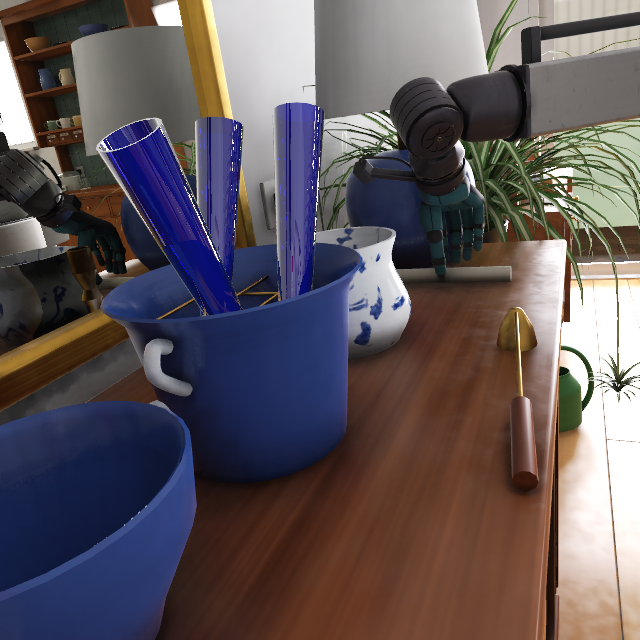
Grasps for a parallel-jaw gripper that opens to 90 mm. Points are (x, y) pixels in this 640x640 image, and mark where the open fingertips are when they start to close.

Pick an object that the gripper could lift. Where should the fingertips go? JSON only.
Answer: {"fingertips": [[495, 445], [551, 447]]}

